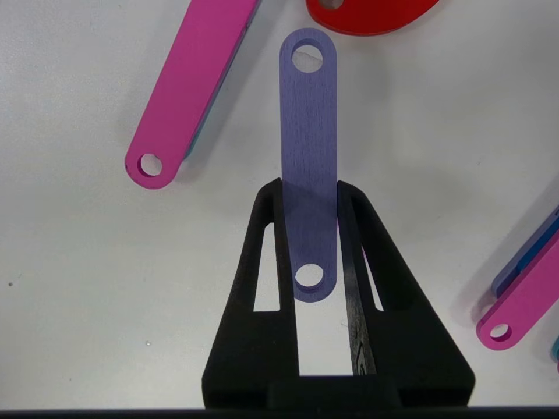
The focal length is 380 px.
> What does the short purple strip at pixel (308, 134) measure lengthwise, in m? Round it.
around 0.09 meters
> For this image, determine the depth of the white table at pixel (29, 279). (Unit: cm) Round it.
Its depth is about 18 centimeters.
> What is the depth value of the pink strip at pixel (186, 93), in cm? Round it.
Its depth is about 14 centimeters.
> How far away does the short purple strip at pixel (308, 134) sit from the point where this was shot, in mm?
120 millimeters or so.
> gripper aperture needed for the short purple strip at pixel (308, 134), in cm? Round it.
Just about 2 centimeters.
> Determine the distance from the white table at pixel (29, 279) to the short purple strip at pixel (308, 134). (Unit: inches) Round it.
Estimated: 6 inches.
